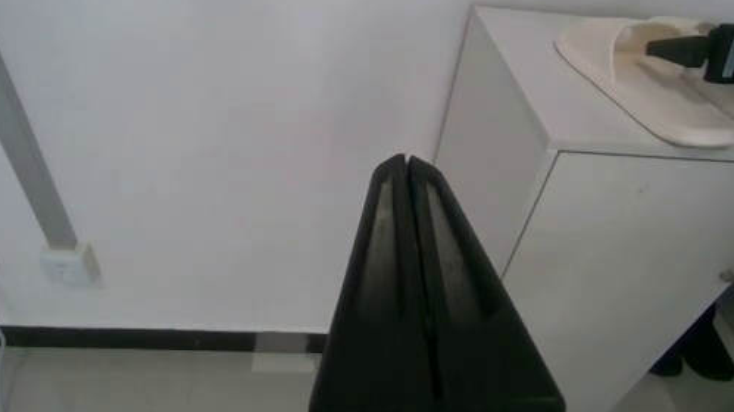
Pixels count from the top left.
The scene depth at pixel column 599, row 28 is 47.1 cm.
The scene depth at pixel column 266, row 362 is 103.8 cm.
The scene depth at pixel column 69, row 256 is 80.2 cm.
The scene depth at the white cabinet located at column 517, row 84 is 44.5 cm.
The scene depth at pixel column 255, row 381 is 101.2 cm.
The scene depth at pixel column 230, row 69 is 63.6 cm.
Measured point to point, the white cabinet located at column 517, row 84 and pixel column 230, row 69 are 38.2 cm apart.
